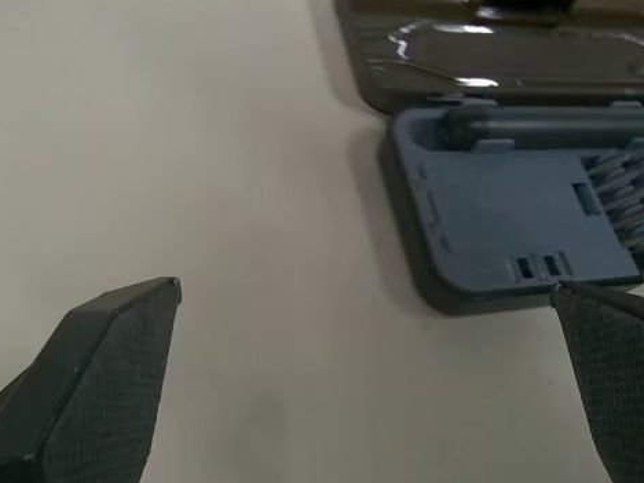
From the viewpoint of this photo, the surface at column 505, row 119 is 20.1 cm away.
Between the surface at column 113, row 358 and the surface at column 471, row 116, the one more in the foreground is the surface at column 113, row 358.
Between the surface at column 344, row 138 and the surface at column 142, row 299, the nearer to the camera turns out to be the surface at column 142, row 299.
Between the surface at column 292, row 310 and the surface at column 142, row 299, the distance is 9.1 cm.
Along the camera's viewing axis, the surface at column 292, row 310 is 17.2 cm out.
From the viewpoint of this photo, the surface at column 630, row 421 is 7.7 cm away.
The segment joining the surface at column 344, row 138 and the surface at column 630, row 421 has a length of 15.9 cm.
